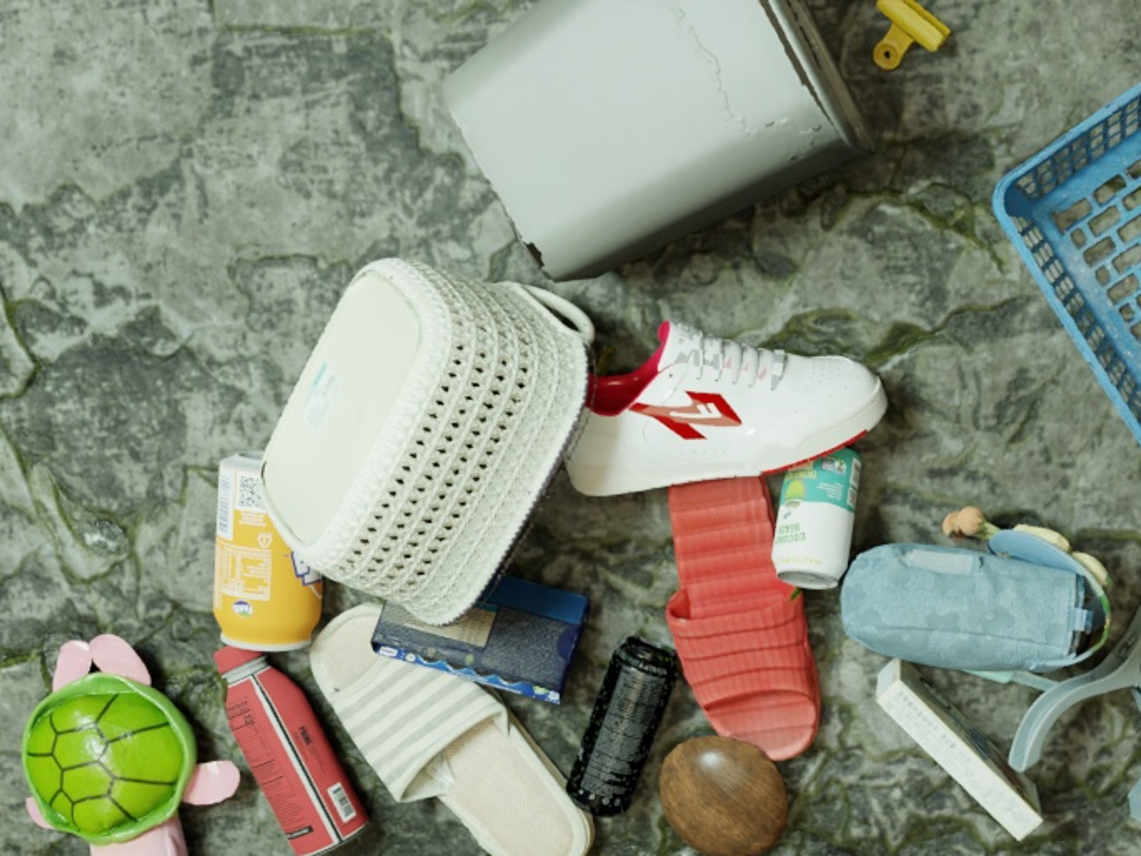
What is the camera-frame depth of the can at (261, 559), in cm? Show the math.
Opposite edges: (258, 458), (257, 651)
Physical size parallel to the image plane ≈ 14.7 cm
Size in the image = √((258 − 257)² + (651 − 458)²) = 193 px
Focal length ≈ 1530 px
Distance from the camera = focal length × physical size / size in the image = 1530 × 14.7 / 193 = 116.5 cm
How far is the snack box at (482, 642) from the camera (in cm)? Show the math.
Opposite edges: (384, 605), (572, 656)
Physical size parallel to the image plane ≈ 14.9 cm
Size in the image = √((572 − 384)² + (656 − 605)²) = 195 px
Distance from the camera = focal length × physical size / size in the image = 1530 × 14.9 / 195 = 116.9 cm
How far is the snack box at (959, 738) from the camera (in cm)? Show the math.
Opposite edges: (881, 670), (1038, 827)
Physical size parallel to the image plane ≈ 16.5 cm
Size in the image = √((1038 − 881)² + (827 − 670)²) = 222 px
Distance from the camera = focal length × physical size / size in the image = 1530 × 16.5 / 222 = 113.7 cm
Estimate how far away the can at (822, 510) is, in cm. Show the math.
Opposite edges: (835, 449), (817, 589)
Physical size parallel to the image plane ≈ 10.2 cm
Size in the image = √((835 − 817)² + (589 − 449)²) = 141 px
Distance from the camera = focal length × physical size / size in the image = 1530 × 10.2 / 141 = 110.7 cm
